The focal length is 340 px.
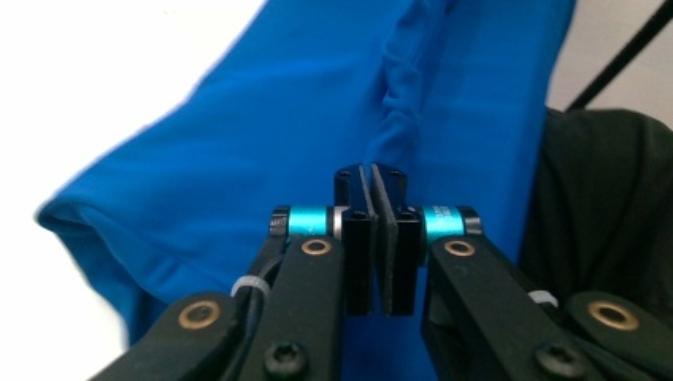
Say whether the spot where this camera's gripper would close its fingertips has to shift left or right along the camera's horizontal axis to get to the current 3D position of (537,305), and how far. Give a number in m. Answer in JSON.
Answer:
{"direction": "right", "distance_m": 0.022}

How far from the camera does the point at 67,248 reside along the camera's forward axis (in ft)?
0.504

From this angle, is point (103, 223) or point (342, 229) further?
point (103, 223)

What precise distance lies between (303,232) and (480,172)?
0.082 meters

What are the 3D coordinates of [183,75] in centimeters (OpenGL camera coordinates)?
(-9.1, 6.9, -20.5)

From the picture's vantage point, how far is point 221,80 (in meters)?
0.187

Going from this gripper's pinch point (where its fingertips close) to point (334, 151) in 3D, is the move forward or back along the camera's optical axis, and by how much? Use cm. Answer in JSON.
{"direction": "forward", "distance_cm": 4.8}

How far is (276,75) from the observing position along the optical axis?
7.18 inches

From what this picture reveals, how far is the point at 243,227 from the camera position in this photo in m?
0.147

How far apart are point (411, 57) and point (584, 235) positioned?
0.580 ft

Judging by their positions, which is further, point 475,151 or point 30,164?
point 30,164

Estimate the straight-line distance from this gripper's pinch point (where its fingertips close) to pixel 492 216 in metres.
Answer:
0.047

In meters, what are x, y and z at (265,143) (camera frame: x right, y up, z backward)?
(-0.034, 0.022, -0.167)

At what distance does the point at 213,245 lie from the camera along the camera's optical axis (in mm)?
144

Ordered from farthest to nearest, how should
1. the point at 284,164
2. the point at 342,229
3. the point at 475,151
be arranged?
the point at 284,164 > the point at 475,151 > the point at 342,229

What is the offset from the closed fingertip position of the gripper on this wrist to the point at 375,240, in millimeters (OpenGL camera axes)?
(0, -7, 23)

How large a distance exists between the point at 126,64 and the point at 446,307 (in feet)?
0.794

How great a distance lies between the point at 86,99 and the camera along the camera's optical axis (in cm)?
20.5

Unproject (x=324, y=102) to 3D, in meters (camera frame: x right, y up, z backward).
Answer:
(-0.005, 0.043, -0.171)

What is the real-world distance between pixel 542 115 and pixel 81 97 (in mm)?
256

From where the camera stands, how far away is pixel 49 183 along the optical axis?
0.566 ft

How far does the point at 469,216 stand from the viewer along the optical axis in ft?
0.276

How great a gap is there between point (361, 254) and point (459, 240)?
0.90 inches

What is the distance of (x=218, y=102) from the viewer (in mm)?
177

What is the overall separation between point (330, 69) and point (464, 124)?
0.241 feet

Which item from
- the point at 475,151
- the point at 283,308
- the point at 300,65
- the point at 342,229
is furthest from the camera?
the point at 300,65
